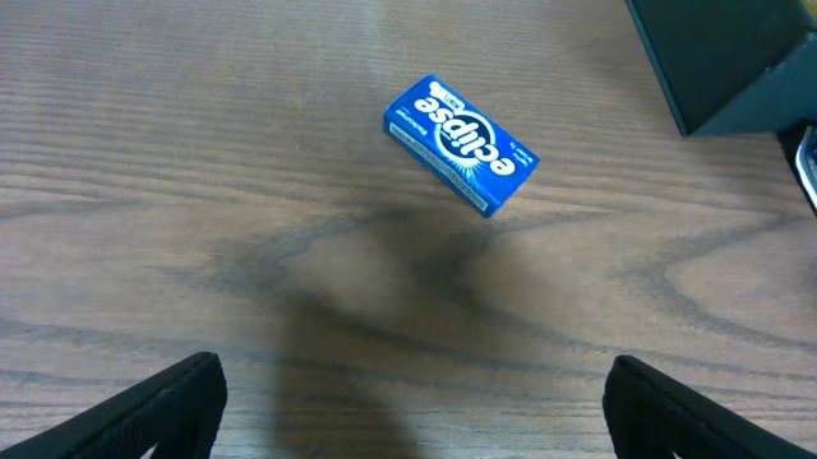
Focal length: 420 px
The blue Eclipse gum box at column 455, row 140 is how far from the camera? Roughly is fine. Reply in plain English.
0.21 metres.
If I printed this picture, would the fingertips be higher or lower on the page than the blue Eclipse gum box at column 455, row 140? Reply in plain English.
In the picture, the fingertips appear lower than the blue Eclipse gum box at column 455, row 140.
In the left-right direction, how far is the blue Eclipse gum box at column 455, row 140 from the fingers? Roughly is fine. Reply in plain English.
Looks like 0.02 metres to the right.
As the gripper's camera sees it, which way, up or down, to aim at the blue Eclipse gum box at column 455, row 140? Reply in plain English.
Up in the wrist-cam view.
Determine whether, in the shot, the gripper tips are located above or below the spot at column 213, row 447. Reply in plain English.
The gripper tips appear above the spot at column 213, row 447 in the shot.
